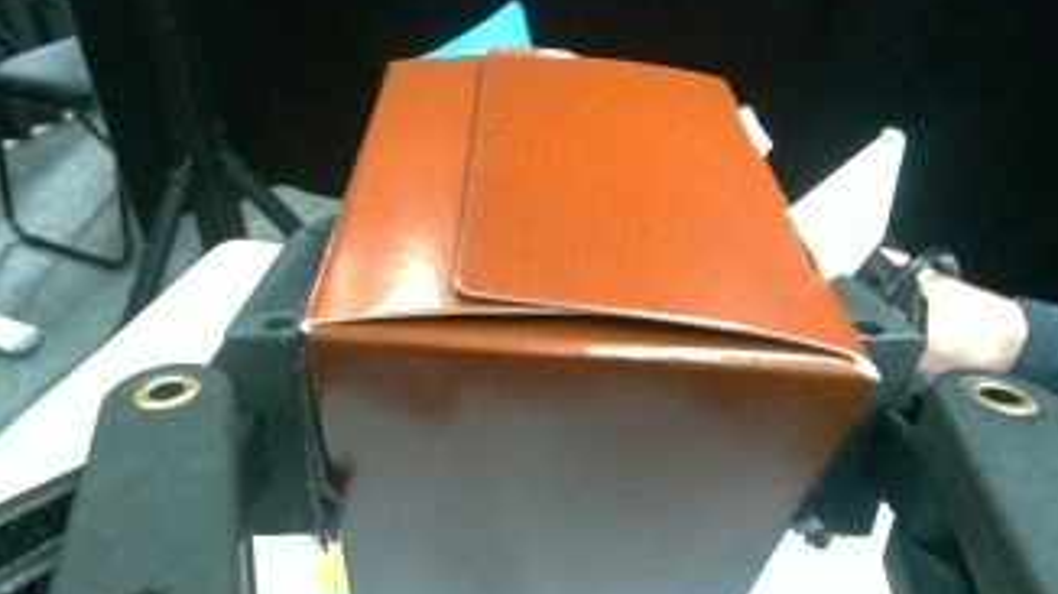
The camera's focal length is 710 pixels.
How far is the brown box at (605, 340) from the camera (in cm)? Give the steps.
True size ≈ 5.2 cm
Endpoints: (310, 346), (855, 336)
Size in pixels = √((855 − 310)² + (346 − 336)²) = 545 px
Depth = focal length × true size / size in pixels = 710 × 5.2 / 545 = 6.8 cm
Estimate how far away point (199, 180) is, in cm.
150.2
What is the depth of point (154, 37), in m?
1.343
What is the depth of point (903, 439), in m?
0.074
